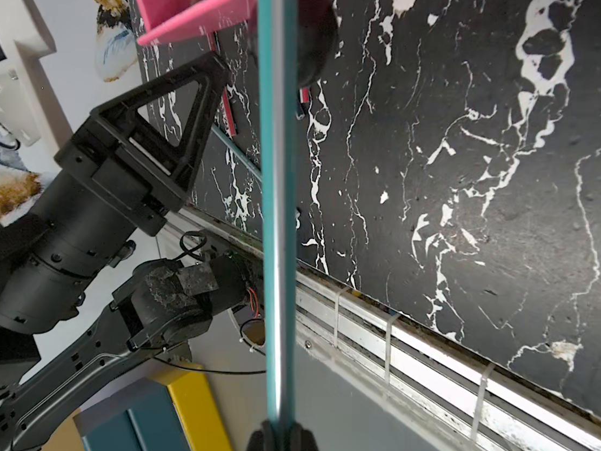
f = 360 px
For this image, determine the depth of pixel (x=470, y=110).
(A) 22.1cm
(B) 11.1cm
A
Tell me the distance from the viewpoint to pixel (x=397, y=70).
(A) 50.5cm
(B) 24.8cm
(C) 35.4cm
B
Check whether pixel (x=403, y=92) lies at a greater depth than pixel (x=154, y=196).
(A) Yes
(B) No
A
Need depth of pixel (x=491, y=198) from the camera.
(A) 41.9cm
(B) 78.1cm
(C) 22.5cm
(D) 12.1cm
C
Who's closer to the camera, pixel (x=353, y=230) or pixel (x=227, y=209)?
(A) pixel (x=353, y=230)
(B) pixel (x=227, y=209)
A
